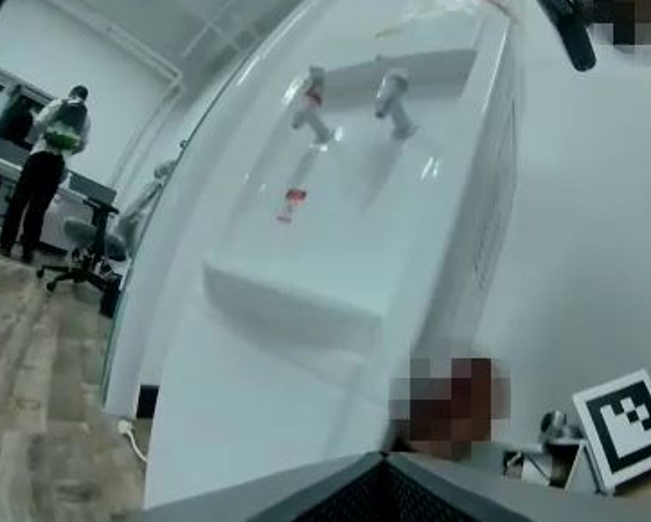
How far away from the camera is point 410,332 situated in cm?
15.6

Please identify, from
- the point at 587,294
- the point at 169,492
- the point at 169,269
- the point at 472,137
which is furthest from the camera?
the point at 169,269

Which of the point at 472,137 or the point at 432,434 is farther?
the point at 472,137

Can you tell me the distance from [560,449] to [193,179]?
2.932ft

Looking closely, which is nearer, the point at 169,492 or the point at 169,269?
the point at 169,492

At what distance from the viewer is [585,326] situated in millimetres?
268

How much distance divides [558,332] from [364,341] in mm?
333

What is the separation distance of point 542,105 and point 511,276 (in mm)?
410

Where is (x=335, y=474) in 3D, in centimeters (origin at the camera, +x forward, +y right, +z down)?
(7.5, 0.0, 7.2)

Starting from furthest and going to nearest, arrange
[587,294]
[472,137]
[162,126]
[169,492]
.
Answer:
[162,126]
[587,294]
[169,492]
[472,137]

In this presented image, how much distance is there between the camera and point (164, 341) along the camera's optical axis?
0.674 meters

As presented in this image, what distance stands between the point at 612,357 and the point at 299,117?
50.6 centimetres

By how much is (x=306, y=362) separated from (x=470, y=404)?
0.124 m

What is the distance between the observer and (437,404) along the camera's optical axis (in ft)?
0.538

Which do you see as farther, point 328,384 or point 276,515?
point 328,384

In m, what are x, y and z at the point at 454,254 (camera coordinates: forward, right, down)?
(0.180, 0.090, -0.007)

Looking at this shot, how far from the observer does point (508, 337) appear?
1.099 feet

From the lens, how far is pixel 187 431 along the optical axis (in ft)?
0.809

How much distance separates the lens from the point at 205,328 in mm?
277

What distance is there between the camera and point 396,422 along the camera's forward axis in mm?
144

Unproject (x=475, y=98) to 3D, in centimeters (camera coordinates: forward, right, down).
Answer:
(20.1, 11.8, -14.6)

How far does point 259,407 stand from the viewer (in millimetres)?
200

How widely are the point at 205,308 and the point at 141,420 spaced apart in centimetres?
61.2
